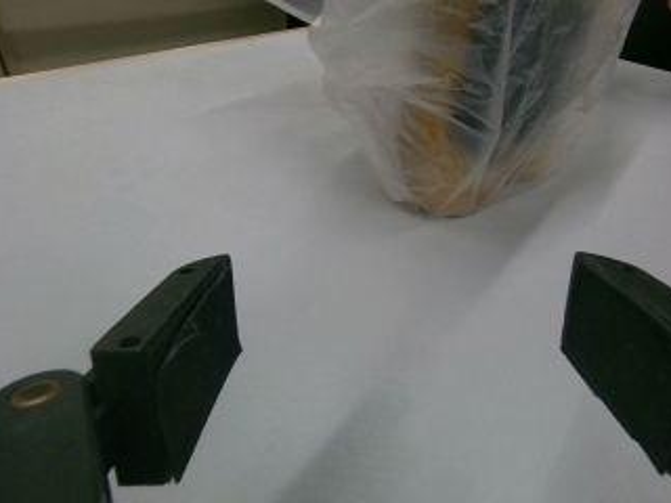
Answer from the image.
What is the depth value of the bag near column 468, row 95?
about 21.3 centimetres

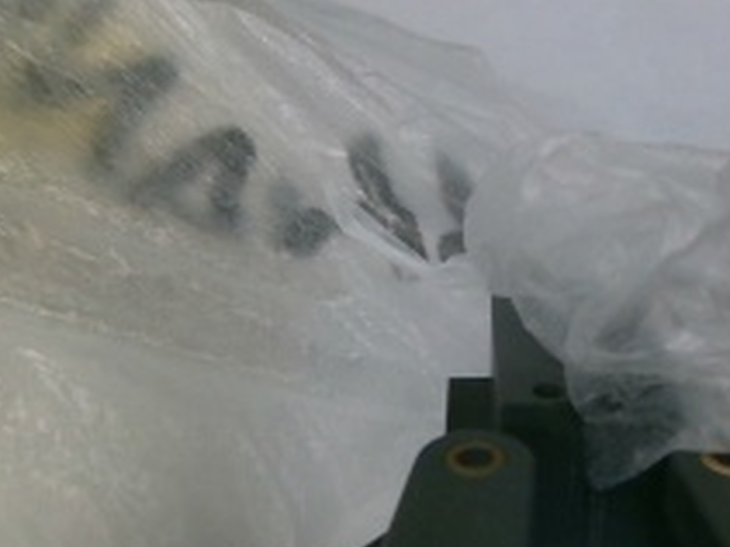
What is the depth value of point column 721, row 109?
about 21.2 centimetres

